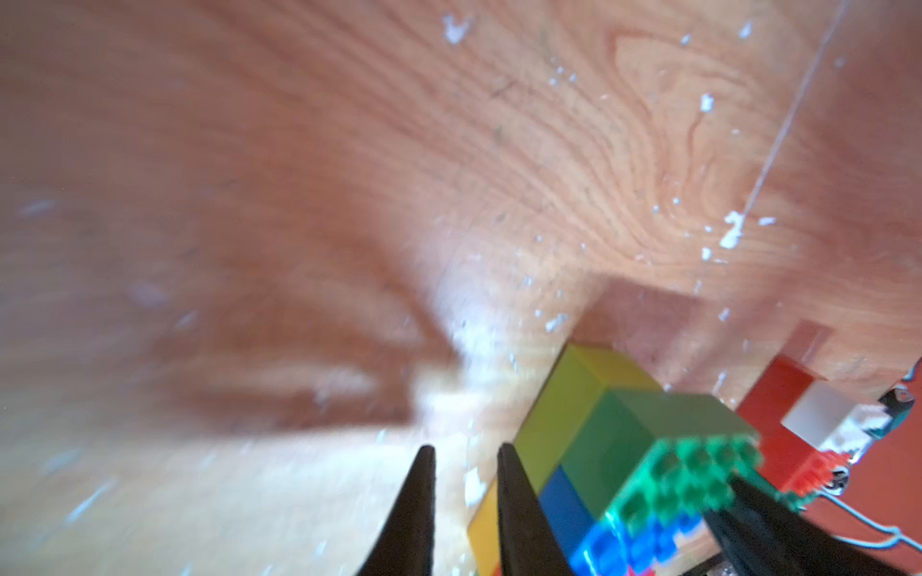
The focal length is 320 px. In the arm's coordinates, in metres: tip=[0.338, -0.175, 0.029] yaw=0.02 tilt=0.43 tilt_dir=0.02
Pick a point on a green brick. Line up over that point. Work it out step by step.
Green brick: at (658, 449)
Spot straight below the gripper: (446, 421)
Offset right in the picture ~ 0.043 m
Offset up in the picture ~ 0.012 m (measured in the arm's xy plane; from this camera angle, the point appears below the landing spot)
Picture right, in the arm's axes = (cos(yaw), sin(yaw)) = (cos(0.02), sin(0.02)) = (1.000, 0.020)
Picture up, in the arm's axes = (-sin(yaw), cos(yaw)) = (-0.020, 1.000)
Move = offset right * picture right + offset up * picture up = 0.043 * (1.000, 0.020) + 0.012 * (-0.020, 1.000) = (0.043, 0.013) m
Goal = tip + move = (0.338, -0.175) + (0.043, 0.013) = (0.381, -0.162) m
Length of the move = sqrt(0.043**2 + 0.013**2) = 0.045 m
Already lined up (within 0.02 m)? 0.045 >= 0.02, so no
